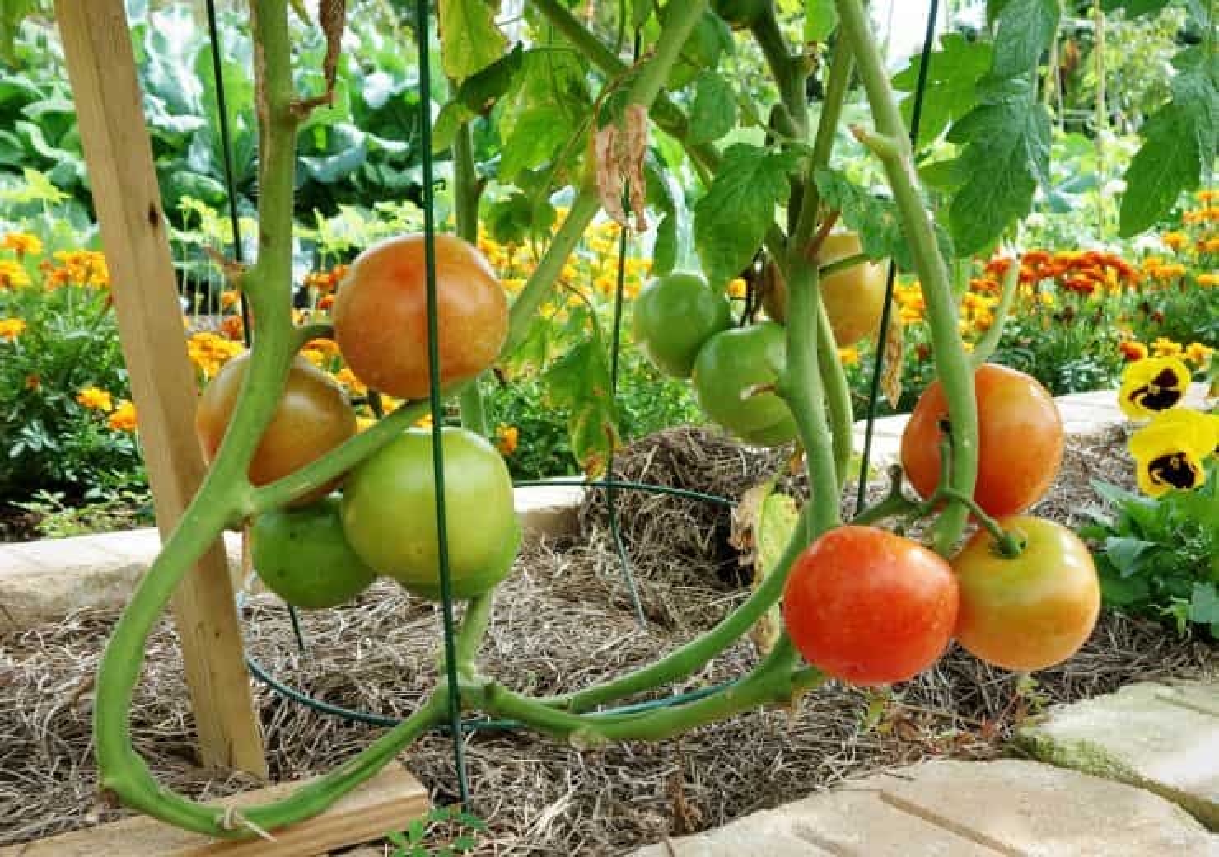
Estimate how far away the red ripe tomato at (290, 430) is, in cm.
83.4
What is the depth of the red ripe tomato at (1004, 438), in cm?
71.3
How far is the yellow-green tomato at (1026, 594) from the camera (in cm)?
66.2
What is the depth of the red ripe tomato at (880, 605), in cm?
63.5
